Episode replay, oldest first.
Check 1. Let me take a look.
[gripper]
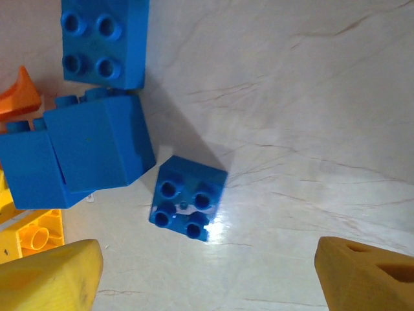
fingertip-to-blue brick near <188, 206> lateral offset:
left 1 cm
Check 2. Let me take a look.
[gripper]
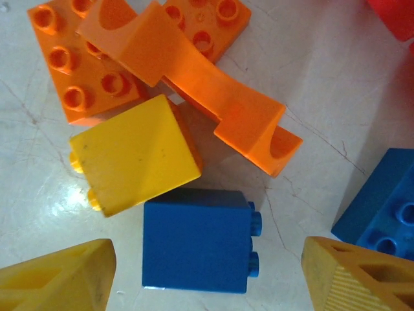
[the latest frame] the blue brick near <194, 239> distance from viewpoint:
9 cm
